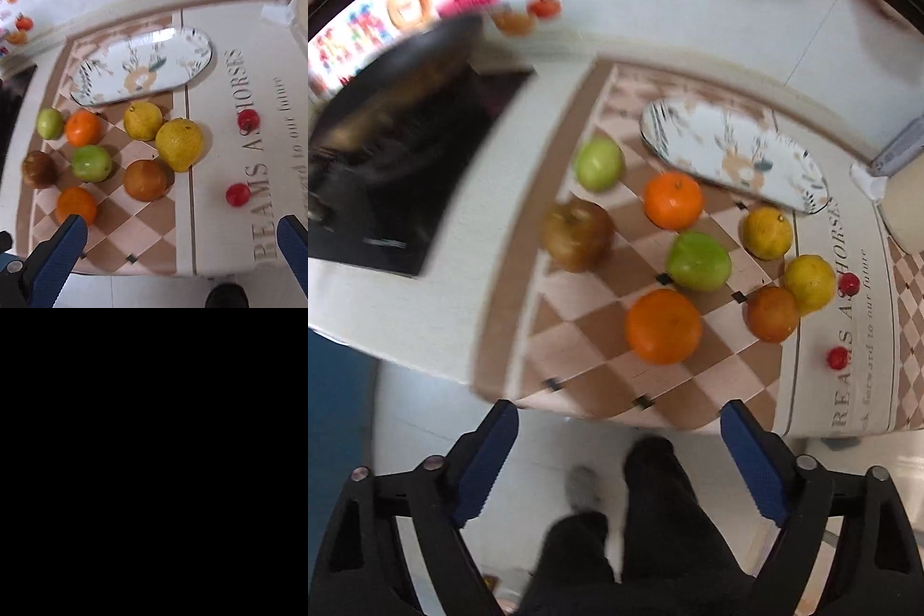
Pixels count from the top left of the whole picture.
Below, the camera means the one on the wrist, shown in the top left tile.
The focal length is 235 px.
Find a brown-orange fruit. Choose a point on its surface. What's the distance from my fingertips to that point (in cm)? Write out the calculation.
Where the fingertips would meet: at (183, 214), depth ≈ 12.9 cm
Brown-orange fruit: at (145, 180), depth ≈ 28.0 cm
Ahead = object depth - fingertip depth = 28.0 - 12.9 = 15.1 cm
Right of the fingertips ≈ -4.5 cm
Down from the fingertips ≈ 0.0 cm
Total distance = √(ahead² + right² + down²) = √(15.1² + (-4.5)² + 0.0²) = 15.8 cm
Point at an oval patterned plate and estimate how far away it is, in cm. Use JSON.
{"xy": [141, 67], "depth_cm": 41.5}
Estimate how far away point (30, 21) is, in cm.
48.0
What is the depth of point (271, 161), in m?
0.299
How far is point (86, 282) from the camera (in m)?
1.014
